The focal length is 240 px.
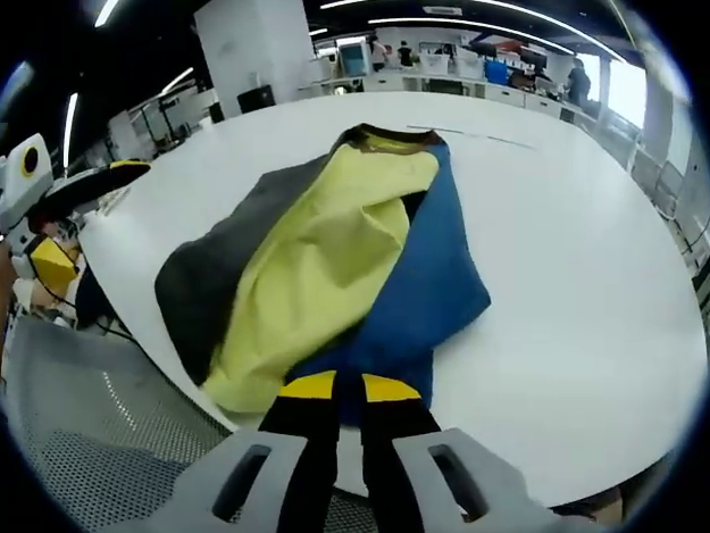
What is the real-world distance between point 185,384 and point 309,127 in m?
0.61

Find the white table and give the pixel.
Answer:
(581, 234)

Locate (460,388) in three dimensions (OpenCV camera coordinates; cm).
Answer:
(6.8, 7.7, 12.8)

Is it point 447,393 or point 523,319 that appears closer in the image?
point 447,393

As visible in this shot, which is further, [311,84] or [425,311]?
[311,84]

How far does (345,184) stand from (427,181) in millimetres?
100

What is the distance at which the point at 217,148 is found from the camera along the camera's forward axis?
24.80 inches

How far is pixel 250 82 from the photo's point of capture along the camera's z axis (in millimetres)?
2021

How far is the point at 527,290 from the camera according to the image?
16.5 centimetres

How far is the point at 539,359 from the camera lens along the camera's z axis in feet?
0.41

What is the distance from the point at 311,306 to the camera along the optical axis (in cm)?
16.7

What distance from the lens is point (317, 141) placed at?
45.3cm

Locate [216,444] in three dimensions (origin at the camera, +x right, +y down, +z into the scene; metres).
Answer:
(-0.097, 0.126, 0.113)

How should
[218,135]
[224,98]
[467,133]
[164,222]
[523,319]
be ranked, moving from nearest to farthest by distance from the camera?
[523,319] < [164,222] < [467,133] < [218,135] < [224,98]

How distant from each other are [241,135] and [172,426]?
833 millimetres

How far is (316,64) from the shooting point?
1829mm

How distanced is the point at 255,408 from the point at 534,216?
1.090 ft

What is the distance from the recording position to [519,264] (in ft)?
0.60
